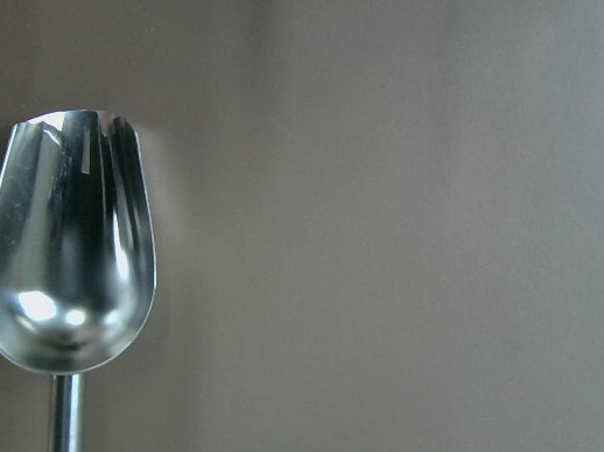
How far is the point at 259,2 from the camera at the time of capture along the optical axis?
1.041 ft

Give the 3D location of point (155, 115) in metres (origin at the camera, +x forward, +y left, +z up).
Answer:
(0.325, 0.088, 0.066)

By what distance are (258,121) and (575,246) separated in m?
0.214

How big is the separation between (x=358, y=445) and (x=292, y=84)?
0.235 meters

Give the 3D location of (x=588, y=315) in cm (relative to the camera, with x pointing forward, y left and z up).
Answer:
(34.5, -18.5, -5.8)

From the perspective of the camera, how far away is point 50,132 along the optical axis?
31.1 centimetres

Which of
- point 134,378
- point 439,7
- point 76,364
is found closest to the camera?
point 76,364

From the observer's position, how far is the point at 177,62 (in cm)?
32.1

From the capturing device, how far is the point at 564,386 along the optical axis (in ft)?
1.151

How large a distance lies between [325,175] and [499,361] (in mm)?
166

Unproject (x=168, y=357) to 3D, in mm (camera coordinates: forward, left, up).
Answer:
(345, 85, -83)

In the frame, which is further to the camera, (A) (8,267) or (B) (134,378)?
(B) (134,378)

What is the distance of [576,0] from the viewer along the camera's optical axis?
319mm

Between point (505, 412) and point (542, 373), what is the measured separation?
0.036 m

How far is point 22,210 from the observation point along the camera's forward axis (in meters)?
0.308

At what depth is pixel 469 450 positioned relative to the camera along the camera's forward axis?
355 millimetres

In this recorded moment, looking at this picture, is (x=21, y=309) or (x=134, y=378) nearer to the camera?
(x=21, y=309)

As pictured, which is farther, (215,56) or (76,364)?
(215,56)

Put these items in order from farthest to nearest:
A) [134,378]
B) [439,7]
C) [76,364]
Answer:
[134,378] → [439,7] → [76,364]

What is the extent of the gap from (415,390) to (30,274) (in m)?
0.244

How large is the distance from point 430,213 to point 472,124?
61 mm

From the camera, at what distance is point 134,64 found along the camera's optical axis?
1.054 ft

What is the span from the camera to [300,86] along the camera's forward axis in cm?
32.4
